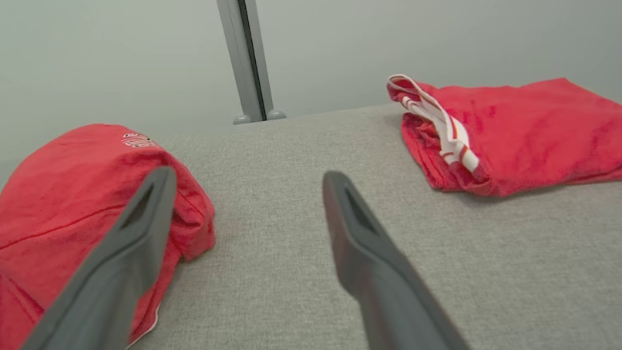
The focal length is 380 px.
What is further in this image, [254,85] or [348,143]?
[254,85]

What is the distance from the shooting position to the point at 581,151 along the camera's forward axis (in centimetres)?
31.1

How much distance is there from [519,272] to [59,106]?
0.840 m

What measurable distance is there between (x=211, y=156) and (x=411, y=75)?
18.16 inches

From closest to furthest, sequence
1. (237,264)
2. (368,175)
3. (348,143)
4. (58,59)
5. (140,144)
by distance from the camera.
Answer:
(140,144)
(237,264)
(368,175)
(348,143)
(58,59)

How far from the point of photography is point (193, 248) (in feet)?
0.852

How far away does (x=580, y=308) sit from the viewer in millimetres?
227

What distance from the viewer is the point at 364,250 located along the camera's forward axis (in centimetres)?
8.4

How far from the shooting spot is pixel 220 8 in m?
0.637

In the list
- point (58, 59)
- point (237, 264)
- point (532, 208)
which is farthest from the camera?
point (58, 59)

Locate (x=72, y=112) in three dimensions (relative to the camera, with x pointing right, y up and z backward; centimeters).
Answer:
(-51.0, 13.3, -73.4)

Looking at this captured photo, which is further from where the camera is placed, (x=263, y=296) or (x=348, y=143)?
(x=348, y=143)

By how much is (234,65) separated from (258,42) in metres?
0.065

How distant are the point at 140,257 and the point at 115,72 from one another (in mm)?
740

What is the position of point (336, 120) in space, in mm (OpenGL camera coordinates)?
(29, 64, -448)

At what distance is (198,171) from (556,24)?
25.60 inches

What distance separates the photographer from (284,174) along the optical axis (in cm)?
35.1

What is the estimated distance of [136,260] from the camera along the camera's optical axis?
75 millimetres

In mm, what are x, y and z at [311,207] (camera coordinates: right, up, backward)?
(0, -26, -307)

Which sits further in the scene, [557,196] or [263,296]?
[557,196]

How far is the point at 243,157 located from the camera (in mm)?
389

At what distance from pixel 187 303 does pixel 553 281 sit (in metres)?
0.224

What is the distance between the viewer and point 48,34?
64.1cm
